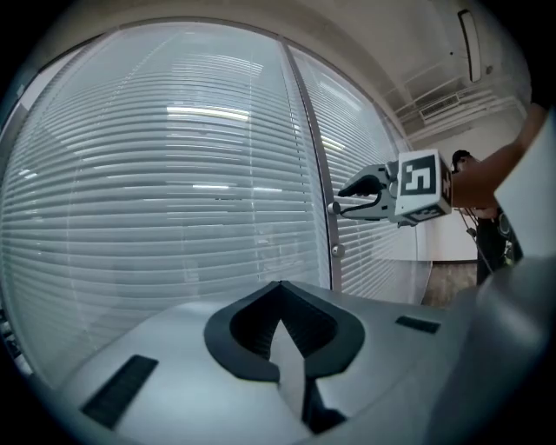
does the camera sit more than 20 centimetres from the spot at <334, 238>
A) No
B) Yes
B) Yes
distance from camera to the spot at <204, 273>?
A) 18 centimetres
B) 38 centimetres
A) 18 centimetres
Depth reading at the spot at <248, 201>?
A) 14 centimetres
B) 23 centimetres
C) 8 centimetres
B) 23 centimetres
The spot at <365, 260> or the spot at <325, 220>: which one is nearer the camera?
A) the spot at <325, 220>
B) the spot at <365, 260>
A) the spot at <325, 220>
